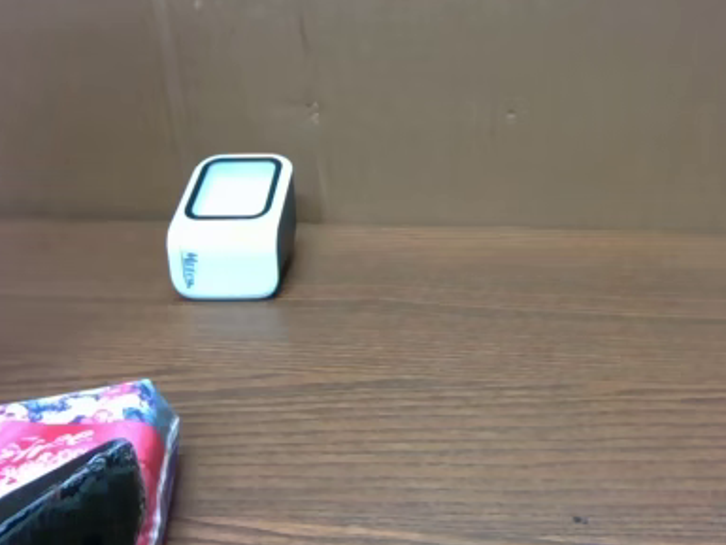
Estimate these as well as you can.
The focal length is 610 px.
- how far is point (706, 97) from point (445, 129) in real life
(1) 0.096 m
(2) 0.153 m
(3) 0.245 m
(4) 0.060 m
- 3
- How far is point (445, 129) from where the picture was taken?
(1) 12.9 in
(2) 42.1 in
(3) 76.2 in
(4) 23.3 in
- 4
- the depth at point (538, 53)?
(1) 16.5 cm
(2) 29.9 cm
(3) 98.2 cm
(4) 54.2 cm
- 4
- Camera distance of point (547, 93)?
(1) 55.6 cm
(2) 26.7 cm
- 1
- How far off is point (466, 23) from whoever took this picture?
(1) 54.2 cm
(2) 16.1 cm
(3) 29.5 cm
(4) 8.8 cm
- 1
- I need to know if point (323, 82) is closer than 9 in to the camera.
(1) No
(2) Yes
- 1
